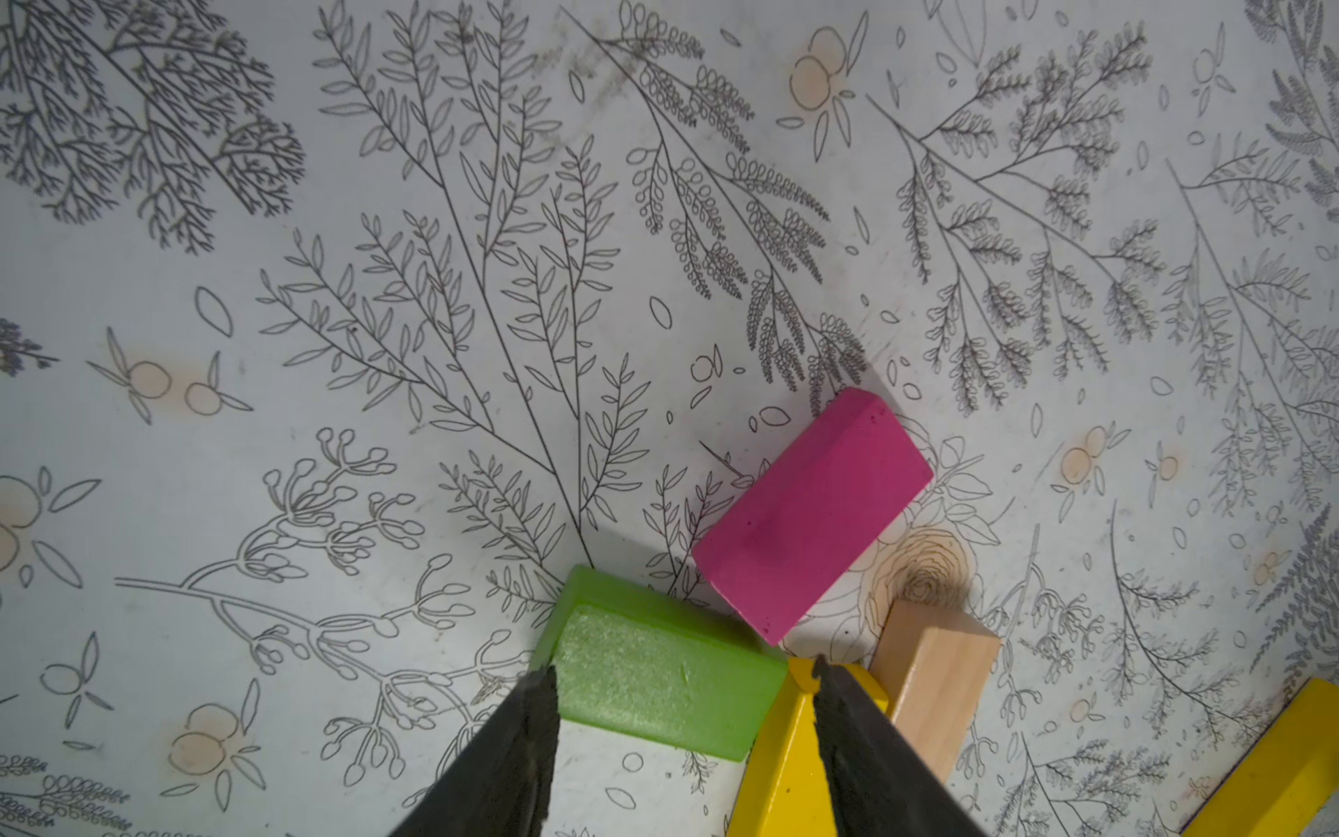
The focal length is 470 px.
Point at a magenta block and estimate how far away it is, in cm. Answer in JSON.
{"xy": [810, 514], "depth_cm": 11.9}
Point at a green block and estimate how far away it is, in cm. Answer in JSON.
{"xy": [653, 681], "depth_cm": 11.6}
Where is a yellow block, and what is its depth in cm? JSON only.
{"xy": [779, 762], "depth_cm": 13.3}
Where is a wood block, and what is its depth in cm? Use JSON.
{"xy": [936, 674], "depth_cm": 13.9}
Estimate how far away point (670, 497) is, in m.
0.124
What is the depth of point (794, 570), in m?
0.121
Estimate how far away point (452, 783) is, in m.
0.065
